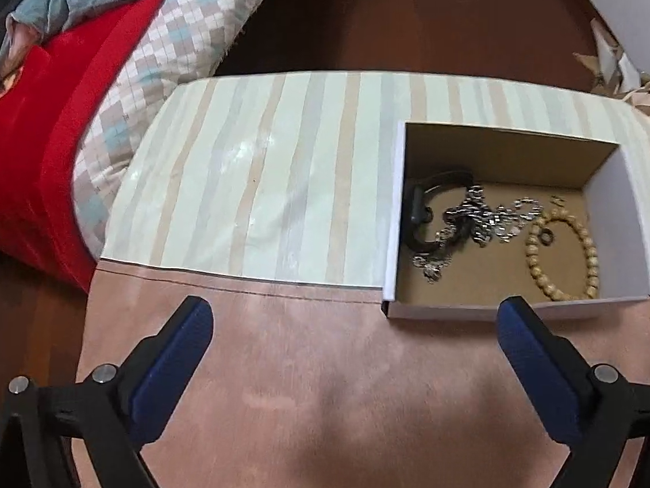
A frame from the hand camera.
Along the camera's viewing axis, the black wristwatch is 241 mm out.
